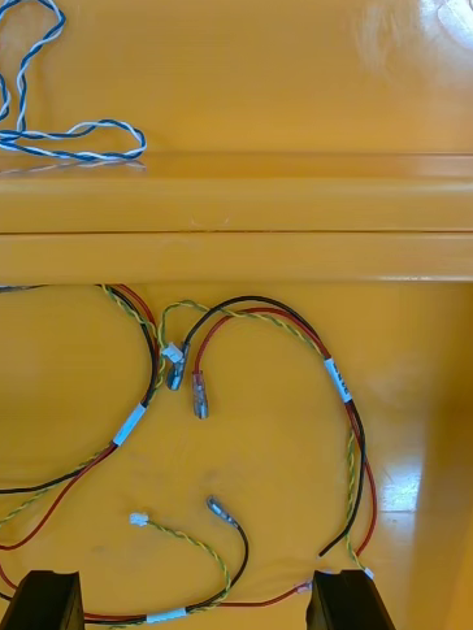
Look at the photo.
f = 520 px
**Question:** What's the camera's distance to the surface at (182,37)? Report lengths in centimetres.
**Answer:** 18.8 cm

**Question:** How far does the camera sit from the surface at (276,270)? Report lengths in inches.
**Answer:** 6.1 in

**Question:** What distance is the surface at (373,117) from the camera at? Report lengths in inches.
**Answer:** 8.0 in

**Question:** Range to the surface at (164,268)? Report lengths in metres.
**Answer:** 0.151 m

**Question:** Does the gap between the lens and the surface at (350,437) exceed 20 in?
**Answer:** no

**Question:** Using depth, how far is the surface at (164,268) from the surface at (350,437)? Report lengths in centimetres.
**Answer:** 14.4 cm

